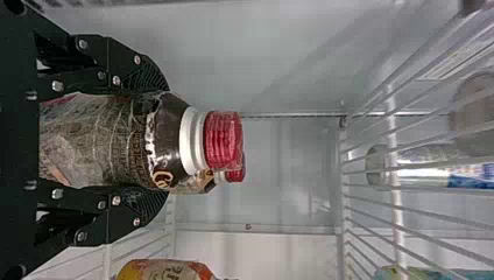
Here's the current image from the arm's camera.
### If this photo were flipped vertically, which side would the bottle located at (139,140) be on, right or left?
left

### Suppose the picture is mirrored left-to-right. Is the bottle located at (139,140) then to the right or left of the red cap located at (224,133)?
right

